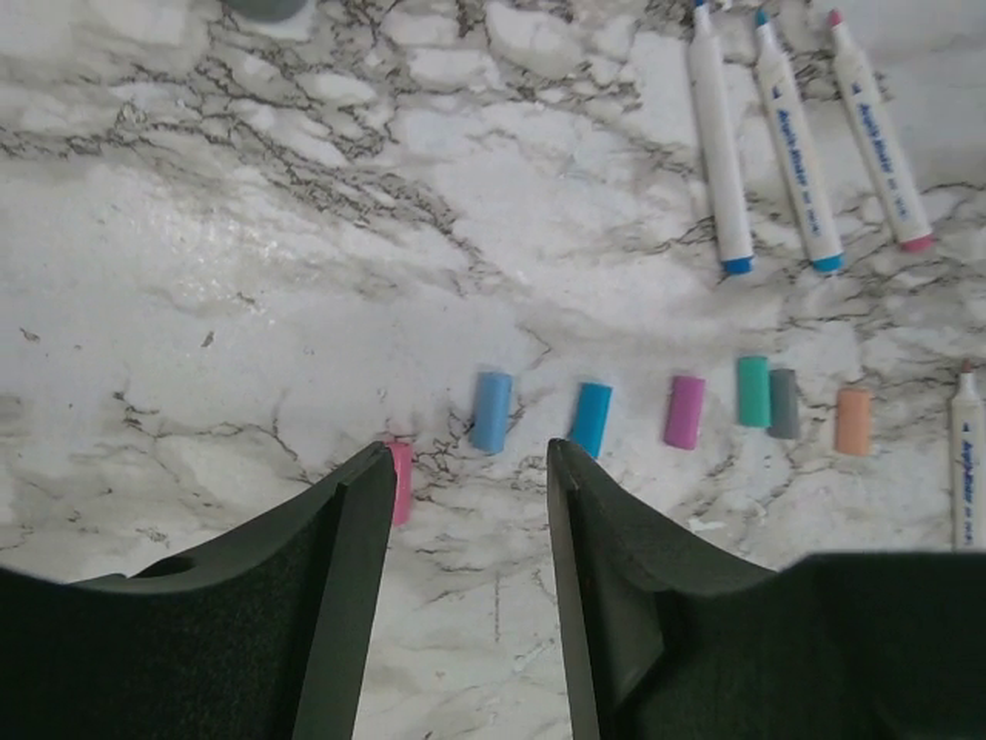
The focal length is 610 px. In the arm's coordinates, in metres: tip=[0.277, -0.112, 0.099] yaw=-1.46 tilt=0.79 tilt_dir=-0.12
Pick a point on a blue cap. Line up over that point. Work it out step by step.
Blue cap: pixel (490, 417)
Spot straight below the gripper: (426, 400)
Gap right in the image: about 0.023 m
Gap up in the image: about -0.007 m
Image right, in the arm's axes = (cos(yaw), sin(yaw)) = (cos(-1.46), sin(-1.46)) = (0.111, -0.994)
Image up, in the arm's axes = (-sin(yaw), cos(yaw)) = (0.994, 0.111)
Move = gap right * image right + gap up * image up = 0.023 * (0.111, -0.994) + (-0.007) * (0.994, 0.111) = (-0.004, -0.024) m
Goal = tip + move = (0.277, -0.112) + (-0.004, -0.024) = (0.273, -0.136) m
Distance to move = sqrt((-0.004)^2 + (-0.024)^2) = 0.024 m
Lined up already (within 0.02 m)? 0.024 >= 0.02, so no
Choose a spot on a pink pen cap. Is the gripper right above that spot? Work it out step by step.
Pink pen cap: pixel (686, 386)
Spot straight below the gripper: (426, 400)
Gap right in the image: about 0.110 m
Gap up in the image: about 0.002 m
Image right, in the arm's axes = (cos(yaw), sin(yaw)) = (cos(-1.46), sin(-1.46)) = (0.111, -0.994)
Image up, in the arm's axes = (-sin(yaw), cos(yaw)) = (0.994, 0.111)
Move = gap right * image right + gap up * image up = 0.110 * (0.111, -0.994) + 0.002 * (0.994, 0.111) = (0.014, -0.109) m
Goal = tip + move = (0.277, -0.112) + (0.014, -0.109) = (0.291, -0.221) m
Distance to move = sqrt(0.014^2 + (-0.109)^2) = 0.110 m
Lined up (within 0.02 m)? 0.110 >= 0.02, so no
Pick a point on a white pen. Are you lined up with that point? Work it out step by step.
White pen: pixel (781, 100)
Spot straight below the gripper: (426, 400)
Gap right in the image: about 0.147 m
Gap up in the image: about 0.120 m
Image right, in the arm's axes = (cos(yaw), sin(yaw)) = (cos(-1.46), sin(-1.46)) = (0.111, -0.994)
Image up, in the arm's axes = (-sin(yaw), cos(yaw)) = (0.994, 0.111)
Move = gap right * image right + gap up * image up = 0.147 * (0.111, -0.994) + 0.120 * (0.994, 0.111) = (0.136, -0.133) m
Goal = tip + move = (0.277, -0.112) + (0.136, -0.133) = (0.413, -0.245) m
Distance to move = sqrt(0.136^2 + (-0.133)^2) = 0.190 m
Lined up (within 0.02 m)? 0.190 >= 0.02, so no
